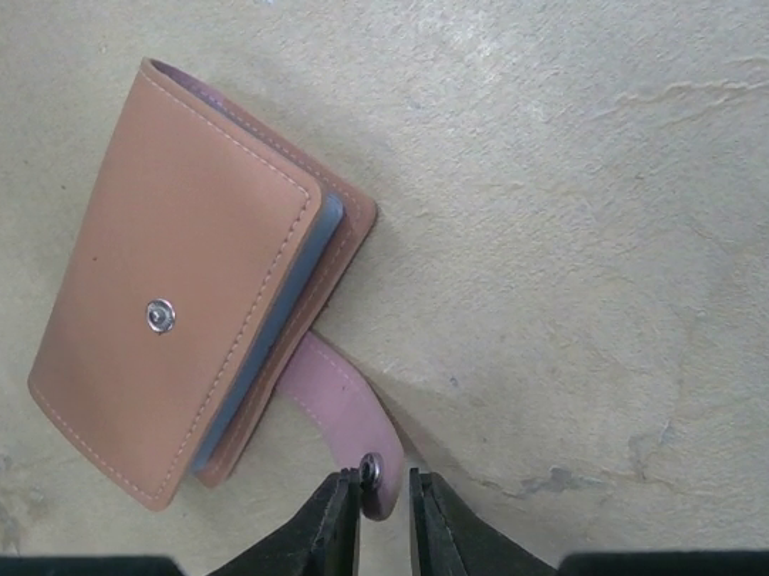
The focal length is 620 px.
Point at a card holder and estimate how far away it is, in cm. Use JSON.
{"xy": [225, 226], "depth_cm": 15.0}
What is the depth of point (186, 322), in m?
0.16
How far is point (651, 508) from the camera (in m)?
0.15
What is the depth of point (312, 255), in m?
0.15
